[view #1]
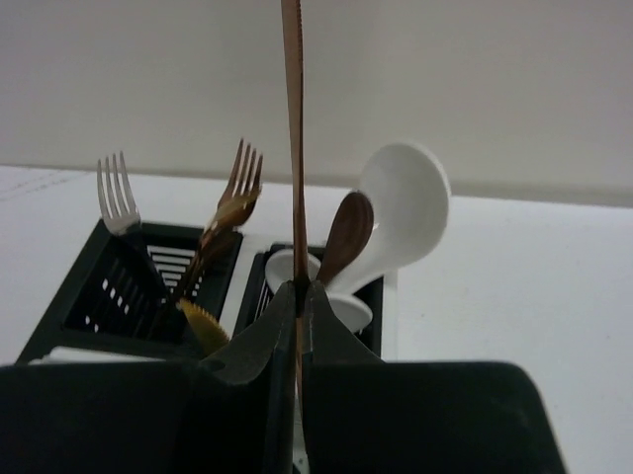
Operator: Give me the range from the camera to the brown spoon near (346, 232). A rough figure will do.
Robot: 24cm.
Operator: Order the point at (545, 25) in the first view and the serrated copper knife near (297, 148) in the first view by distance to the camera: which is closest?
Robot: The serrated copper knife near (297, 148) in the first view.
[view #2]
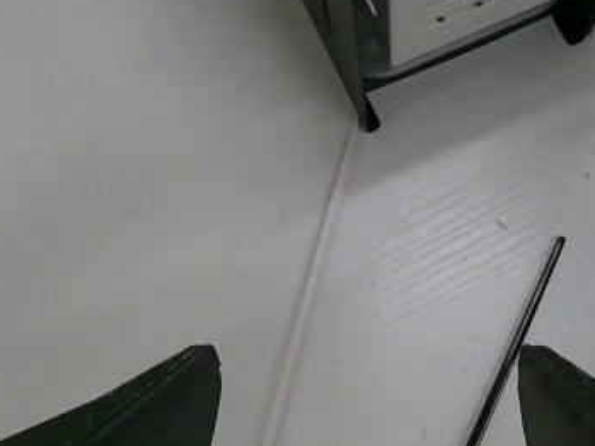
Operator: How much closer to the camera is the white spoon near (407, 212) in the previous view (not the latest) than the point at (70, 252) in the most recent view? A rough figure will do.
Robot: 8cm.
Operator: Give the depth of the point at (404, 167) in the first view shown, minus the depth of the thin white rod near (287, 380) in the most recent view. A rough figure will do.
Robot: -6cm.
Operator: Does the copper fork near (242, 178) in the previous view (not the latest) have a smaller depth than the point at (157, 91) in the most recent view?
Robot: Yes.
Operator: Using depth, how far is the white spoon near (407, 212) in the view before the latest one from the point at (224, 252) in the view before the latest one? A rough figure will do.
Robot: 12cm.
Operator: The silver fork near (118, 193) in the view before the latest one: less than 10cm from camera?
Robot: No.
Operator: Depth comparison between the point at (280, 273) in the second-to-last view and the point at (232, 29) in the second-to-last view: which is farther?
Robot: The point at (232, 29) in the second-to-last view.
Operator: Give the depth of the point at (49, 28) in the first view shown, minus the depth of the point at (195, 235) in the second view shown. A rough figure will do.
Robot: 6cm.
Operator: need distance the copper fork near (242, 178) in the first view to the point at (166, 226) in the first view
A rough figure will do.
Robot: 7cm.
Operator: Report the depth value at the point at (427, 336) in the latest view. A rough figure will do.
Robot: 27cm.
